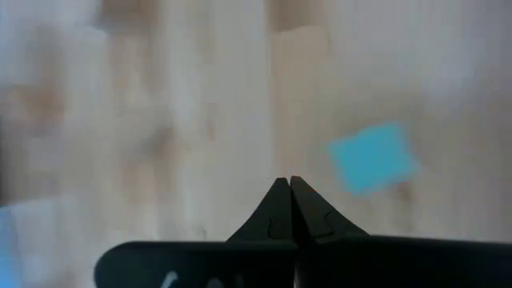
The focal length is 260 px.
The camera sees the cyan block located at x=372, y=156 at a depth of sixteen centimetres.
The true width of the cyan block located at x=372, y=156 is four centimetres.
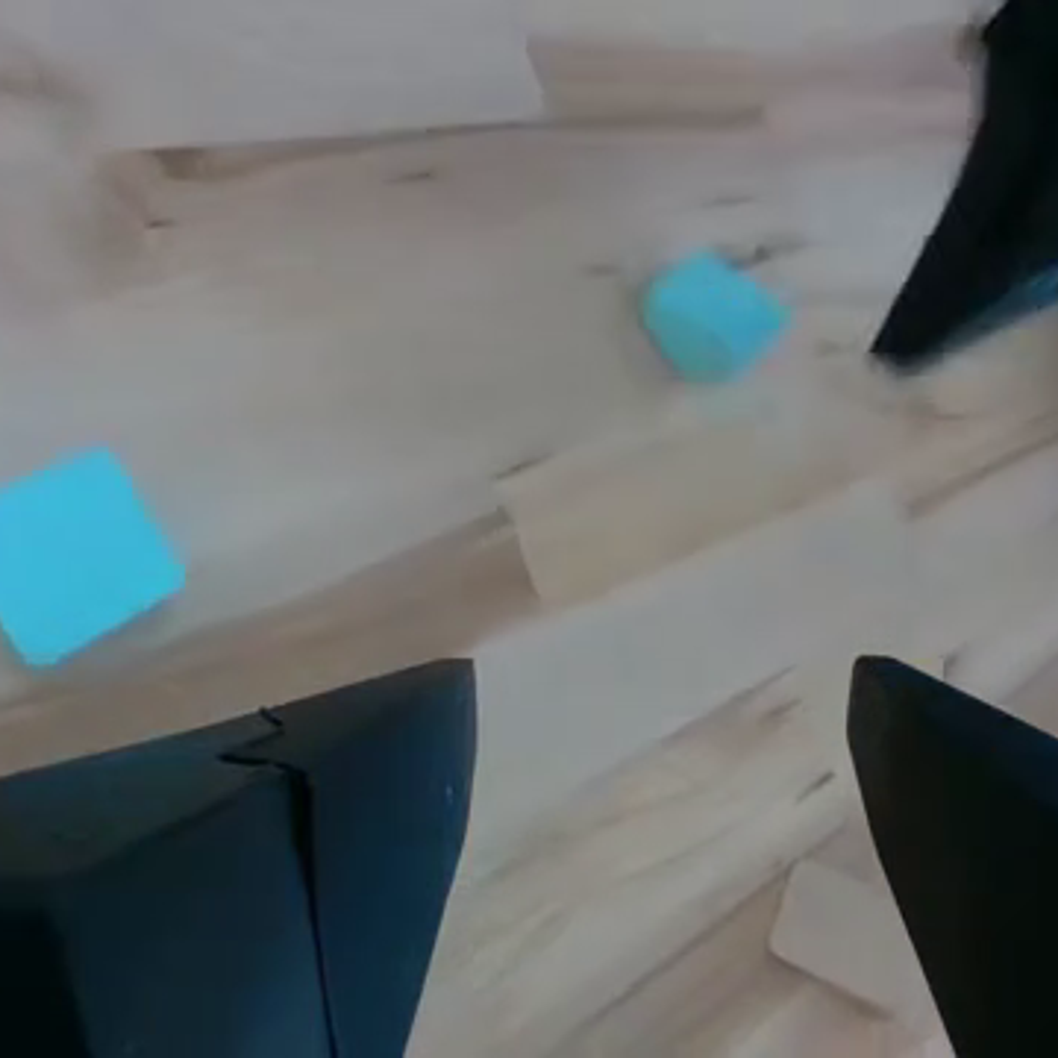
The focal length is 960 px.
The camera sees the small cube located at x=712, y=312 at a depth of twenty-nine centimetres.
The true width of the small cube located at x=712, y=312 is four centimetres.
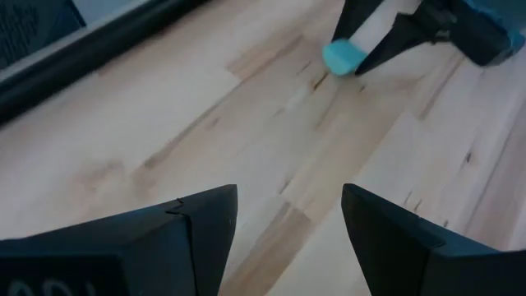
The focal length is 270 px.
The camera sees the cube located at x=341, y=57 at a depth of twenty-five centimetres.
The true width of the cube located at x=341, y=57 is four centimetres.
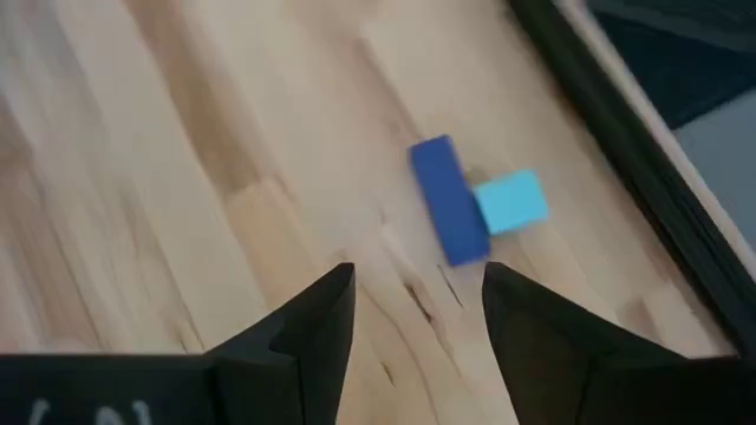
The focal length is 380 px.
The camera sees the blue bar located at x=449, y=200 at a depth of twenty-three centimetres.
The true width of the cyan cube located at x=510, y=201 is four centimetres.
